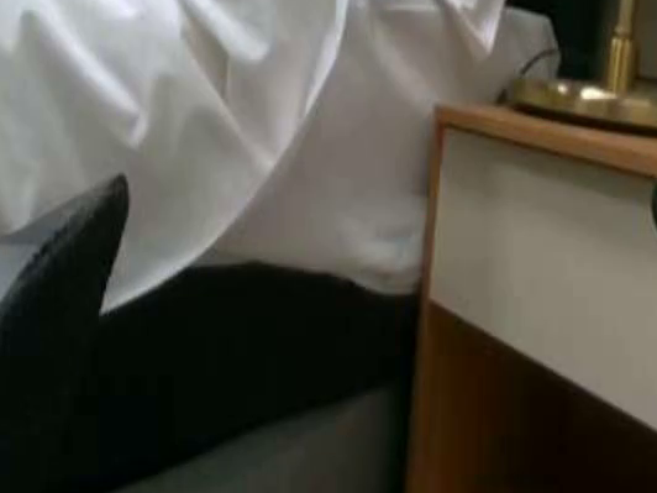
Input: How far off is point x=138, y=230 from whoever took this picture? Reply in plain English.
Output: The camera sees point x=138, y=230 at a depth of 0.443 metres.
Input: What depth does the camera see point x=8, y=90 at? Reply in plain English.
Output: Point x=8, y=90 appears at a camera distance of 0.381 metres.
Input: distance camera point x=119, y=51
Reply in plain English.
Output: In camera coordinates, point x=119, y=51 has a depth of 0.408 metres.
